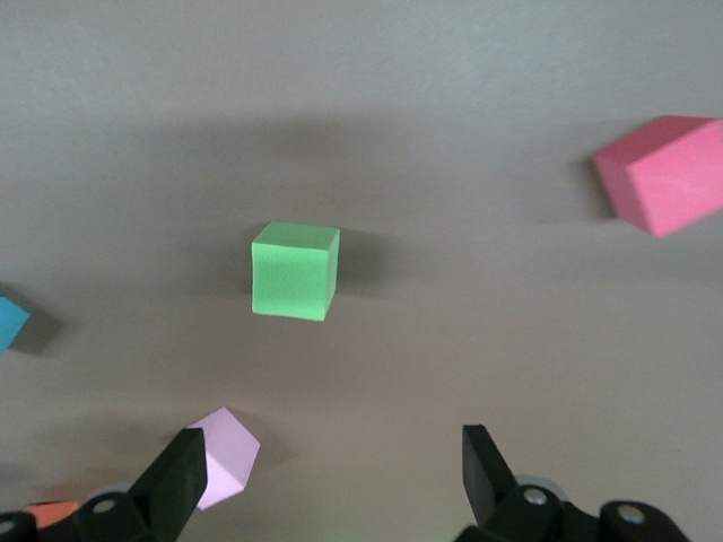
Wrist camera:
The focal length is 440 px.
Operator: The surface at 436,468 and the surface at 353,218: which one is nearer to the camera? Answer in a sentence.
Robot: Of the surface at 353,218 and the surface at 436,468, the one nearer the lens is the surface at 353,218.
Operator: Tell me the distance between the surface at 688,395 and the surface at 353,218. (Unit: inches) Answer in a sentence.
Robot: Between the surface at 688,395 and the surface at 353,218, the distance is 14.5 inches.
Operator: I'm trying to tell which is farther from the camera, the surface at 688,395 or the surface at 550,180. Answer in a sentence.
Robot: For the surface at 688,395 versus the surface at 550,180, the deeper object is the surface at 688,395.
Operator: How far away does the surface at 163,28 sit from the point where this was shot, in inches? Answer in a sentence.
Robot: From where the picture was taken, the surface at 163,28 is about 13.1 inches away.
